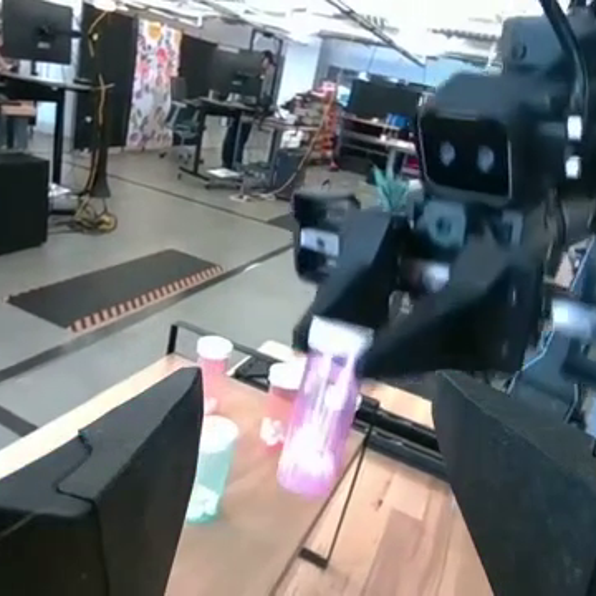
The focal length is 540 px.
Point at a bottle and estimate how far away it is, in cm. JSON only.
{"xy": [330, 391], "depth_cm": 19.6}
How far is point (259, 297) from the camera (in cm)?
343.7
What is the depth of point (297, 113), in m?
5.664
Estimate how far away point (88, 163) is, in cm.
490.0
